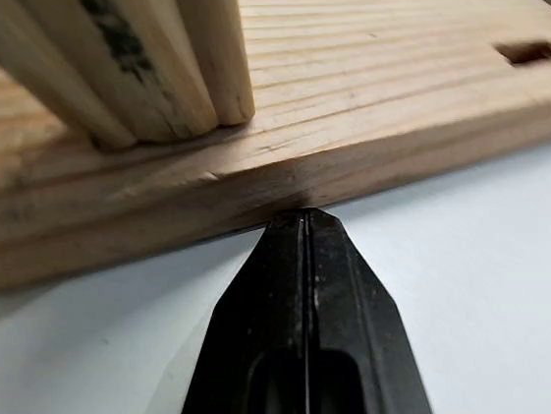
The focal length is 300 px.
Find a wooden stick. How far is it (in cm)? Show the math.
Pixel: (209, 32)
Opposite edges: (188, 34), (241, 26)
Size in the image = √((241 − 188)² + (34 − 26)²) = 54 px
True size ≈ 1.0 cm
Distance = focal length × true size / size in the image = 300 × 1.0 / 54 = 5.6 cm
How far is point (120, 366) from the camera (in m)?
0.07
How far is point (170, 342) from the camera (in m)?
0.08
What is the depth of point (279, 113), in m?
0.09
